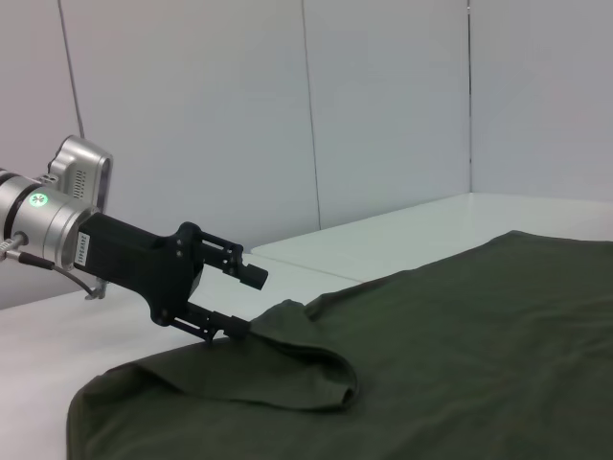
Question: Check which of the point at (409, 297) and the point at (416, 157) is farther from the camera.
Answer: point at (416, 157)

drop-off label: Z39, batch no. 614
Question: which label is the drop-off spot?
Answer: The drop-off label is Z39.

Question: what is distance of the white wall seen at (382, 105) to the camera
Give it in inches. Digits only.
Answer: 44.6

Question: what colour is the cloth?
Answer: dark green

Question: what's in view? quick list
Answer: robot arm with gripper, cloth, white table, white wall panels

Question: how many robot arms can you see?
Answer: one

